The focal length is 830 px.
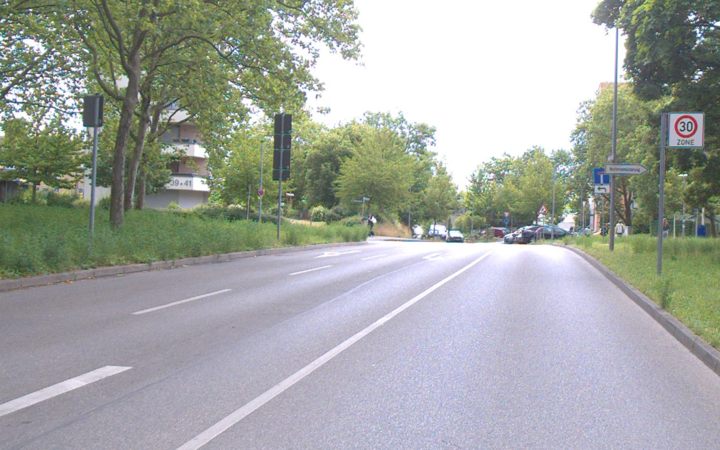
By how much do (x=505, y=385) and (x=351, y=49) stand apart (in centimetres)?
1779

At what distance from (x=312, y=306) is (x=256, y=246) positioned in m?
11.7

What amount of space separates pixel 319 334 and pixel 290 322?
37.5 inches

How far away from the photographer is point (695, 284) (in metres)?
13.0

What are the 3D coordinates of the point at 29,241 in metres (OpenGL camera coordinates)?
(-5.72, -0.27, -14.91)

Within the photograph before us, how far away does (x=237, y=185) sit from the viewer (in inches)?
2346

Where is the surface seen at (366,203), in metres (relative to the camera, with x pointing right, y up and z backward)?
(0.52, 1.60, -65.81)

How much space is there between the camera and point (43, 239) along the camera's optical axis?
1623cm

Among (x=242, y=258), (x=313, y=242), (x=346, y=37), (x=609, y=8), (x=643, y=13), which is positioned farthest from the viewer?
(x=313, y=242)

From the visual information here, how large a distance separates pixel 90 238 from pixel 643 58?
11958 millimetres

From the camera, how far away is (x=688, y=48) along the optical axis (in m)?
21.5

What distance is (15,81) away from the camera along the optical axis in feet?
128

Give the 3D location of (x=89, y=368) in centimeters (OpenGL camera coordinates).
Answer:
(-234, -118, -745)

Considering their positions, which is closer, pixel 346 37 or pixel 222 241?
pixel 222 241

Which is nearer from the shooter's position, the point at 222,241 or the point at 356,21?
the point at 222,241

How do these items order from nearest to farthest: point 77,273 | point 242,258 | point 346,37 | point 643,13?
point 77,273
point 643,13
point 242,258
point 346,37

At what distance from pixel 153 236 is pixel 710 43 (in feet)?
57.2

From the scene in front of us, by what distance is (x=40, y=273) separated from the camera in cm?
1386

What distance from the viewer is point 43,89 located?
43773 mm

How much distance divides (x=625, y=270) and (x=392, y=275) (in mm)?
4597

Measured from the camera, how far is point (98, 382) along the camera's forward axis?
6.96 metres

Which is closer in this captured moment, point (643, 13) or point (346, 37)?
point (643, 13)

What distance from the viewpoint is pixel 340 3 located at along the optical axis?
23.2 meters
